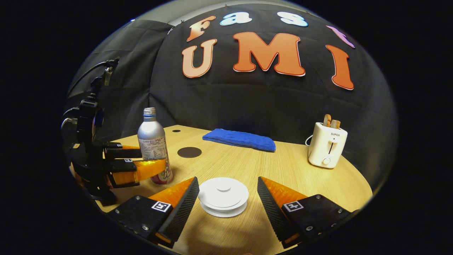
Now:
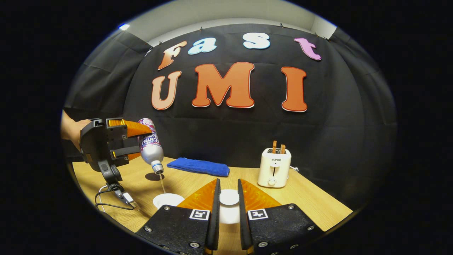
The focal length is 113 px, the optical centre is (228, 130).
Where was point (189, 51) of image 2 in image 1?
[221, 23]
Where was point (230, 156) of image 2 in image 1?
[275, 129]
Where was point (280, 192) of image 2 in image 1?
[331, 174]
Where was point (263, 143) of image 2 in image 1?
[311, 117]
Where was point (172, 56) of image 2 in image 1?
[201, 29]
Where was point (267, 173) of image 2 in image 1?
[323, 149]
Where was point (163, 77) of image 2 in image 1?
[195, 46]
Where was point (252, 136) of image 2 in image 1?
[303, 108]
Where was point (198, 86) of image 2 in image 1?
[240, 51]
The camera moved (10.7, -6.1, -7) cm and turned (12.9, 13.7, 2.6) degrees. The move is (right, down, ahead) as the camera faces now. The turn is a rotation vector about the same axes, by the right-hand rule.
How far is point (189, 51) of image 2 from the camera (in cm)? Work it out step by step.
Same point in image 1: (221, 23)
Lens distortion: too large to triangulate
Estimated depth ≈ 65.0 cm
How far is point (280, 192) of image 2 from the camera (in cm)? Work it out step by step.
Same point in image 1: (331, 174)
Lens distortion: too large to triangulate
Estimated depth ≈ 34.8 cm
